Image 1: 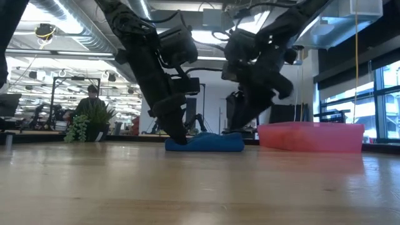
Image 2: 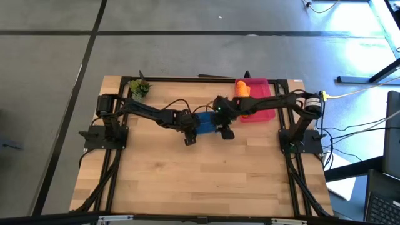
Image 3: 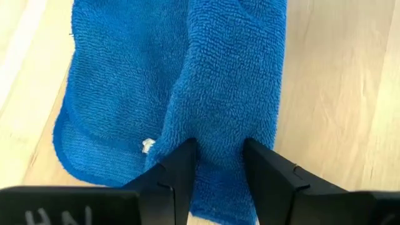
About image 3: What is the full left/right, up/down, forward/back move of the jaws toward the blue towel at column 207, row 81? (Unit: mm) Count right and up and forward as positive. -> -7, 37, 1
